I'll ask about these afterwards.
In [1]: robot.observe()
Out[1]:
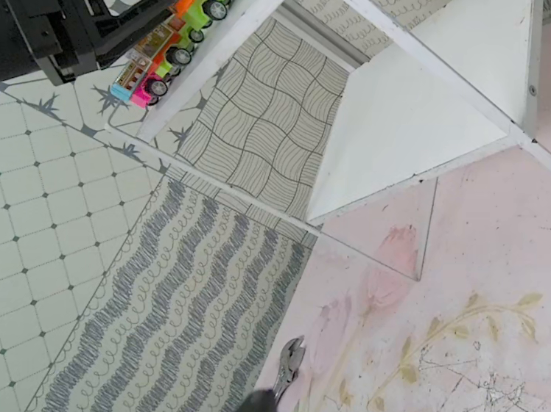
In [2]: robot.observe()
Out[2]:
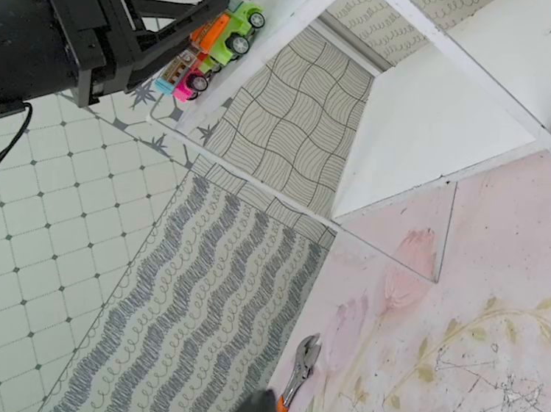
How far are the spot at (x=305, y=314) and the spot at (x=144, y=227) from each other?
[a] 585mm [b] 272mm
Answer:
[b] 272mm
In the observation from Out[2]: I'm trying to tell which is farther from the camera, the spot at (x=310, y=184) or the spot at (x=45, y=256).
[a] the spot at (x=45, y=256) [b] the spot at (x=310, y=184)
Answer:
[b] the spot at (x=310, y=184)
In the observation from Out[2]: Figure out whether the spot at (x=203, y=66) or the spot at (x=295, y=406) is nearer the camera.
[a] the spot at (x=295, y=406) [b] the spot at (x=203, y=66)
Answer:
[b] the spot at (x=203, y=66)
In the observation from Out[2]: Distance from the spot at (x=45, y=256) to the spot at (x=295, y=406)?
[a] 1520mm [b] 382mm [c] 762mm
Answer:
[b] 382mm
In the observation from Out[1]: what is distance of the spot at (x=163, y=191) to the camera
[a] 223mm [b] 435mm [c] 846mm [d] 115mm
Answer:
[c] 846mm
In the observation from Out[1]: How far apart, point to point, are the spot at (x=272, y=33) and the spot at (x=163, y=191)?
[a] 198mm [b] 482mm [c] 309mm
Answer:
[c] 309mm
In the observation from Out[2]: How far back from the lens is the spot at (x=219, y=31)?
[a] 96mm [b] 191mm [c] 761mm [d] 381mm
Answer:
[d] 381mm
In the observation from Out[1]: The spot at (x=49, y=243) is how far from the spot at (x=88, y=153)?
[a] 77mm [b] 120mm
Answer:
[b] 120mm
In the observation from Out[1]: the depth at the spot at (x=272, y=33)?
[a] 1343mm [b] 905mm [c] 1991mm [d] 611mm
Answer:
[b] 905mm
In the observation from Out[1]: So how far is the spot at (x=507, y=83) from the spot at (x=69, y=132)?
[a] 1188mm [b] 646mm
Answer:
[b] 646mm
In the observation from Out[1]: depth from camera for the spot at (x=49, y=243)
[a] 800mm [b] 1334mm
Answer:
[a] 800mm
